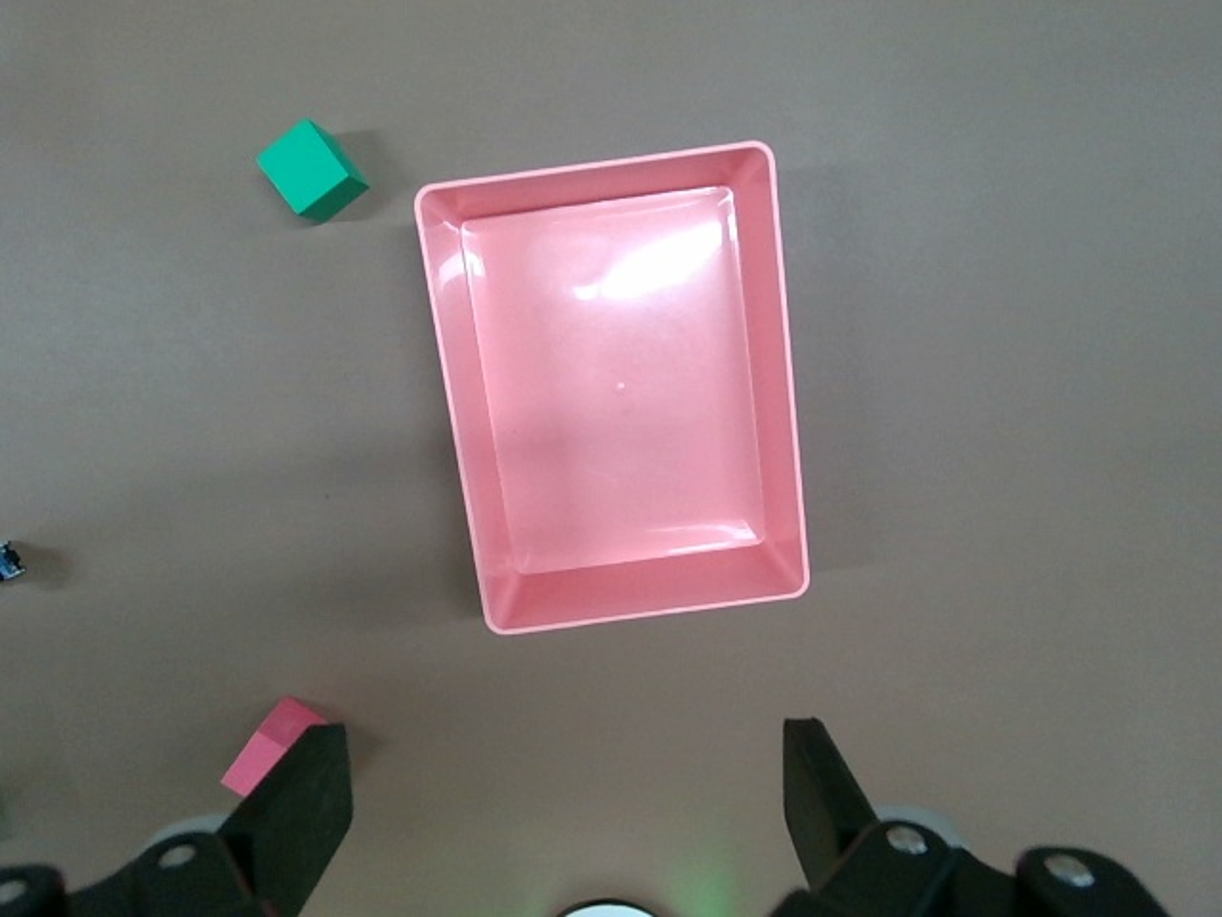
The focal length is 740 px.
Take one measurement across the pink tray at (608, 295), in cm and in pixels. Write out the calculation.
Actual size ≈ 24.3 cm
Edge pixels: (450, 412), (791, 367)
Size in the image = sqrt((791 - 450)^2 + (412 - 367)^2) = 344 px
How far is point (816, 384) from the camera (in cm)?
60.7
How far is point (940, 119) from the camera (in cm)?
56.8
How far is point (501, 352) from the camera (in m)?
0.60
